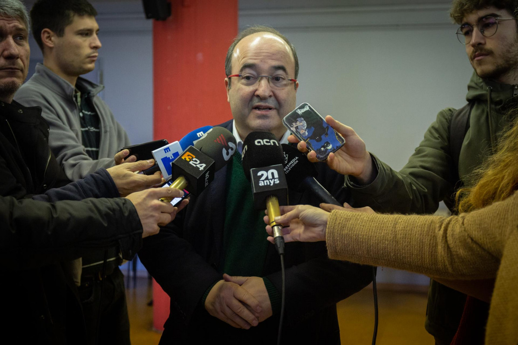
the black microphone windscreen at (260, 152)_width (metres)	0.08
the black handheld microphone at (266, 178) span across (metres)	0.07
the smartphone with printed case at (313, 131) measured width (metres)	0.06
